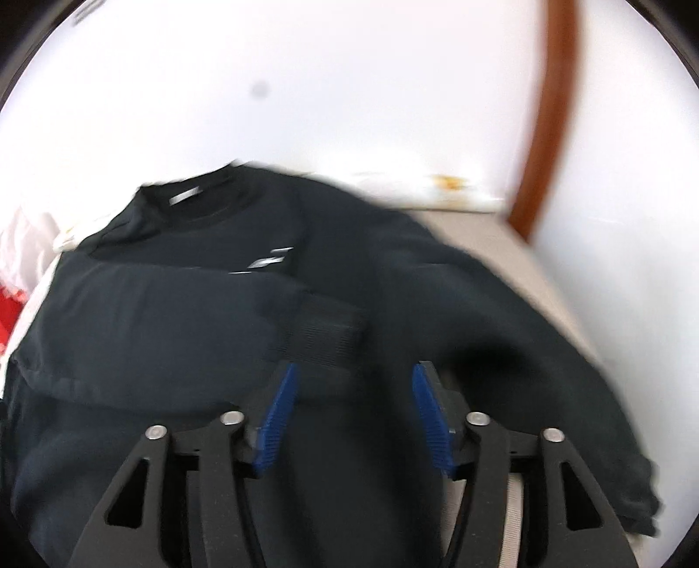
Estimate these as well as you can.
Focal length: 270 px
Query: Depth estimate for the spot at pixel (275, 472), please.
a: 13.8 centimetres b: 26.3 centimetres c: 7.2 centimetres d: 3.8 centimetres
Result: a
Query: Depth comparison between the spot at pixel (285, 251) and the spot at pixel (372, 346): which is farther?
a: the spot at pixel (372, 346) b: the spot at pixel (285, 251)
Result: b
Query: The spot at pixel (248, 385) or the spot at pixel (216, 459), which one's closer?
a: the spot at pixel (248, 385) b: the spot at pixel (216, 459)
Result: b
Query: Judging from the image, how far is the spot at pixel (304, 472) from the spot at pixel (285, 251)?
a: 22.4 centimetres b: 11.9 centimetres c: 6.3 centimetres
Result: a
